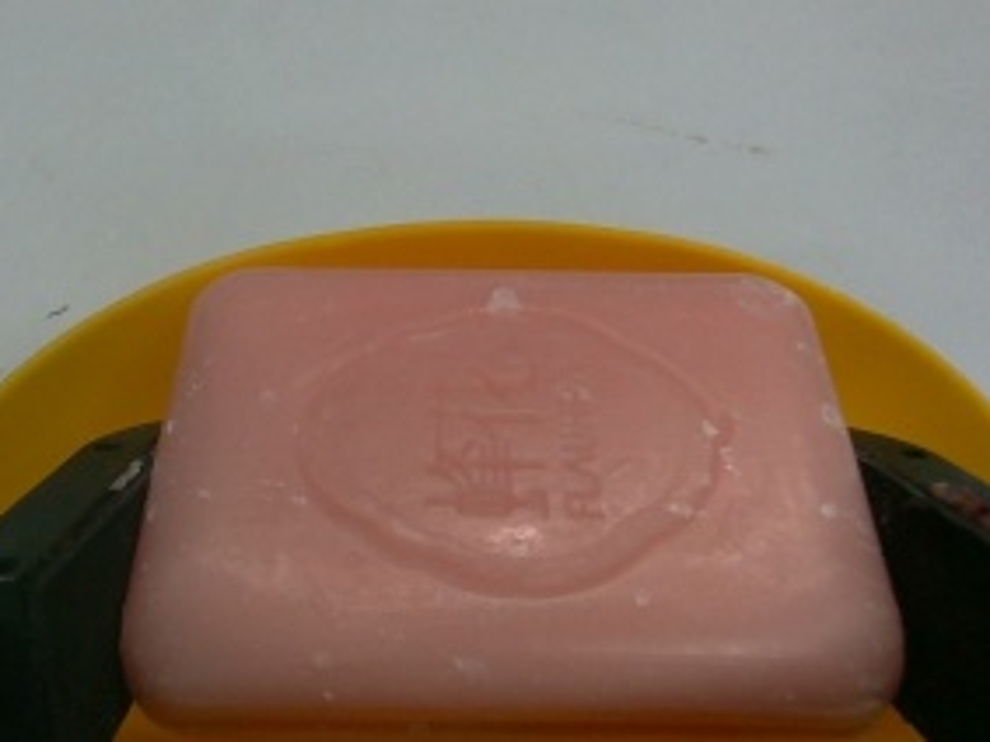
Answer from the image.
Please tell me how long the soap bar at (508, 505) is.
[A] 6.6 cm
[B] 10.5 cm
[A] 6.6 cm
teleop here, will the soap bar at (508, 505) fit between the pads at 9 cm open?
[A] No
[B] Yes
[B] Yes
